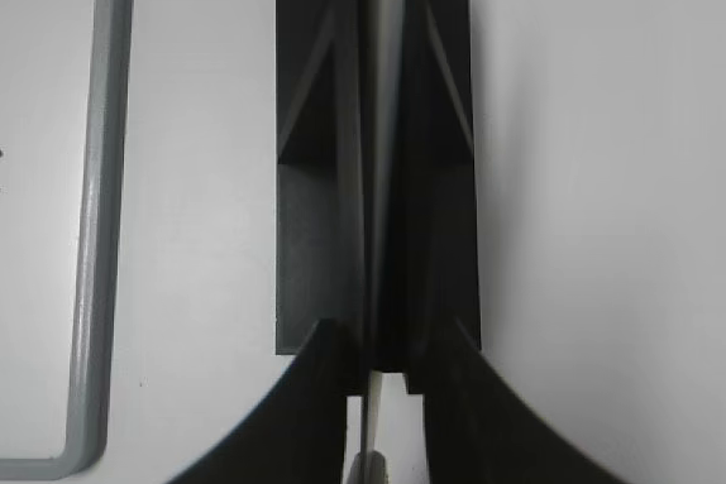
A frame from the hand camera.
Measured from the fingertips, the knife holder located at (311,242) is 11.0 centimeters away.
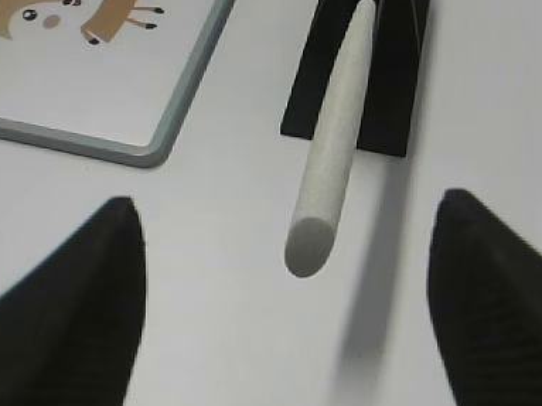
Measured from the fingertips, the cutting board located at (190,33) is 35.4 centimeters away.
